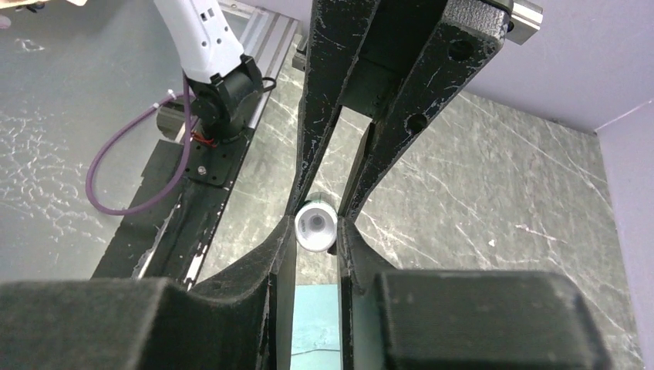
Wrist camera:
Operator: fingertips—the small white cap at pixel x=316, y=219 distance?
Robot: 0.6 cm
